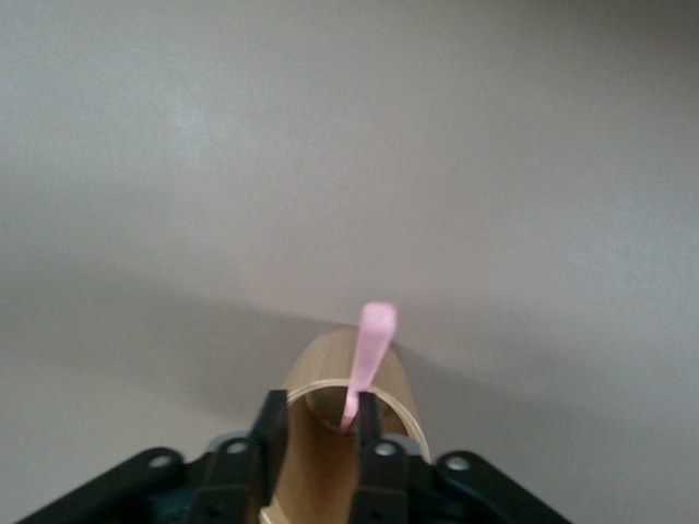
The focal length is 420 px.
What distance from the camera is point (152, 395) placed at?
0.322m

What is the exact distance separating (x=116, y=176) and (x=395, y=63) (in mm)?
213

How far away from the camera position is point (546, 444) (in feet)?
1.026

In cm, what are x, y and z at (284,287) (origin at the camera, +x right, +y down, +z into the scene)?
(-4.9, 1.7, 30.7)

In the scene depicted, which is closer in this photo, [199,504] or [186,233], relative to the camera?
[199,504]

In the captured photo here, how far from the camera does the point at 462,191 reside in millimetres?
292

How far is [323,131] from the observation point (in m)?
0.291

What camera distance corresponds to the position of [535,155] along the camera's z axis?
0.941ft

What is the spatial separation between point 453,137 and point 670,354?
220mm

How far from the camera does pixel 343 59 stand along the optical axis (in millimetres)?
285

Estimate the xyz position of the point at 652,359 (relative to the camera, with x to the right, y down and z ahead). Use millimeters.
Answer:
(216, 69, 301)

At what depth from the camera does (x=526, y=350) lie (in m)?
0.304

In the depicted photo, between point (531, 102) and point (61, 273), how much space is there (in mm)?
359

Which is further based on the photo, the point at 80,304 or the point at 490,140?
the point at 80,304

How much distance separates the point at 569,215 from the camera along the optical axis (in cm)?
29.1

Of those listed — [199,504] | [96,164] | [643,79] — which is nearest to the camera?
[199,504]

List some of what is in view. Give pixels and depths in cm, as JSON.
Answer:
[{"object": "chopstick", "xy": [368, 361], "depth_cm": 23.4}]
